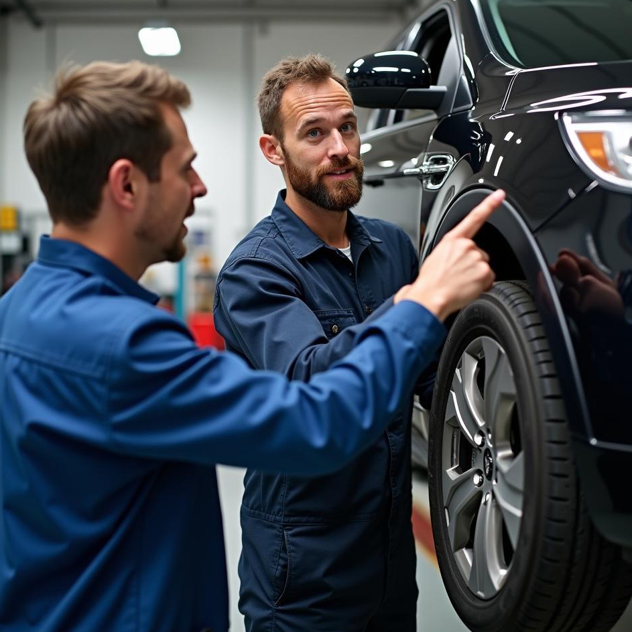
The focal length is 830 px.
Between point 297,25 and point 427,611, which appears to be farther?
point 297,25

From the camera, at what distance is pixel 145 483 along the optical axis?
112cm

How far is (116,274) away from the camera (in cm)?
110

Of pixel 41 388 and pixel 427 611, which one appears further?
pixel 427 611

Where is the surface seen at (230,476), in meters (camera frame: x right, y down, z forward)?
(-0.45, 0.85, 4.40)

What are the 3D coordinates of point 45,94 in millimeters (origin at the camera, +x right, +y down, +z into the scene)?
(-366, -299, 1122)

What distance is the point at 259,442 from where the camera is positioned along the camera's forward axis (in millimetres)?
1028

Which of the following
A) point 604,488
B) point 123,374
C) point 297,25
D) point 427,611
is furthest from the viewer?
point 297,25

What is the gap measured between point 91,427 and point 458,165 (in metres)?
1.05

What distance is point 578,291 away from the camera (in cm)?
123

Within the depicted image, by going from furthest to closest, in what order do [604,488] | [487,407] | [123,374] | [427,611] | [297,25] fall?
[297,25]
[427,611]
[487,407]
[604,488]
[123,374]

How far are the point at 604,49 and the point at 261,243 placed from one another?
1.02 meters

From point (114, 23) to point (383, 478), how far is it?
1068 centimetres

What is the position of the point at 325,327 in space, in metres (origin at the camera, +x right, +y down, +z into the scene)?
(0.02, 0.02, 1.65)

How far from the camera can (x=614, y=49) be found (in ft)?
6.60

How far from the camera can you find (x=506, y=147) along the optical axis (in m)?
1.48

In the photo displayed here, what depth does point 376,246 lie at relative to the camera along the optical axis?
1843 millimetres

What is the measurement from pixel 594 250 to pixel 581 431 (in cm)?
27

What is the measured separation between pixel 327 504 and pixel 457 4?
4.45 feet

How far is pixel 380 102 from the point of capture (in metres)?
1.96

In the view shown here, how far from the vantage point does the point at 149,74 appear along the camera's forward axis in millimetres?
1109

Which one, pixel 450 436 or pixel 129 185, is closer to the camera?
pixel 129 185

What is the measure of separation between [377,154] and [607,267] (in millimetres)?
1398
